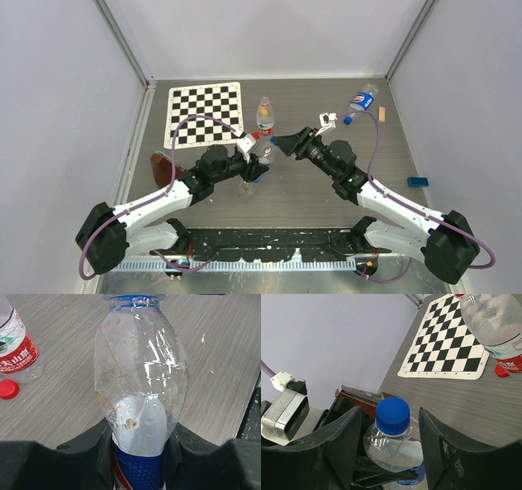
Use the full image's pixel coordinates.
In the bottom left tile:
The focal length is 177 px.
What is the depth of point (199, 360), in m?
0.384
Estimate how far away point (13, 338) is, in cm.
21.4
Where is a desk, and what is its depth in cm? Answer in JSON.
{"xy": [222, 355], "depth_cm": 40.1}
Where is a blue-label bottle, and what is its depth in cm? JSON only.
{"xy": [141, 376], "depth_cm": 7.8}
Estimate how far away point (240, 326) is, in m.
0.452
